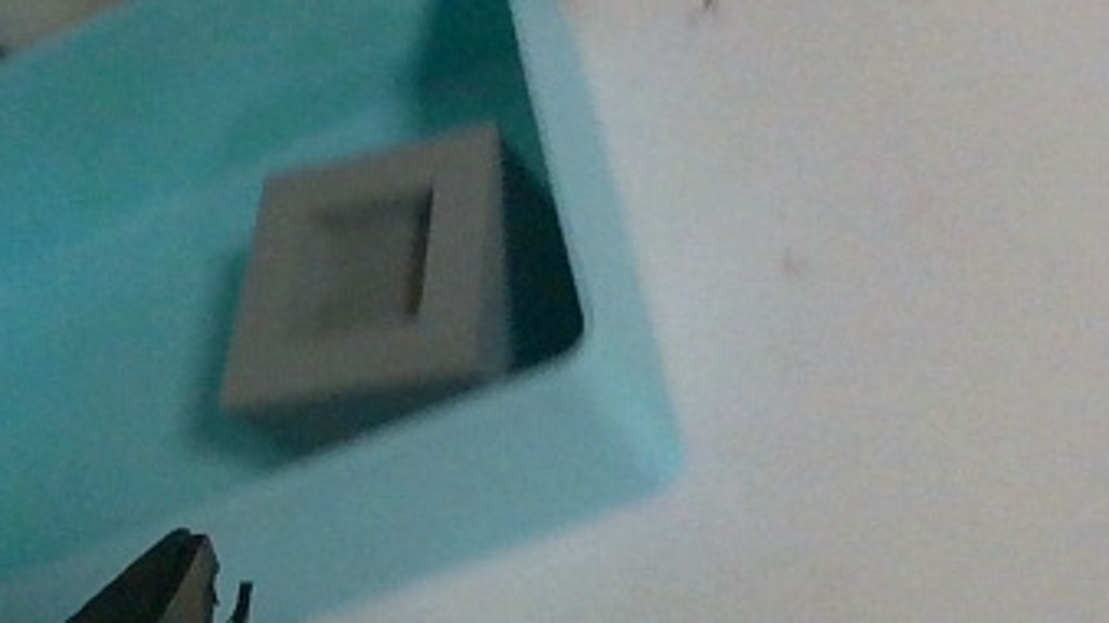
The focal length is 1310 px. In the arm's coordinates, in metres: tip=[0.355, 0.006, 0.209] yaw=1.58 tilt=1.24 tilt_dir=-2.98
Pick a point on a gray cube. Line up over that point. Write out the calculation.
Gray cube: pixel (375, 296)
Going straight down, the gripper lands: below the picture
Offset right in the picture ≈ -0.164 m
Offset up in the picture ≈ 0.207 m
Picture right, in the arm's axes = (cos(yaw), sin(yaw)) = (cos(1.58), sin(1.58)) = (-0.009, 1.000)
Picture up, in the arm's axes = (-sin(yaw), cos(yaw)) = (-1.000, -0.009)
Move = offset right × picture right + offset up × picture up = -0.164 × (-0.009, 1.000) + 0.207 × (-1.000, -0.009) = (-0.206, -0.166) m
New position = tip + move = (0.355, 0.006) + (-0.206, -0.166) = (0.149, -0.160) m
Length of the move = √((-0.206)² + (-0.166)²) = 0.265 m
Lined up before moving (within 0.02 m)? 0.265 ≥ 0.02, so no
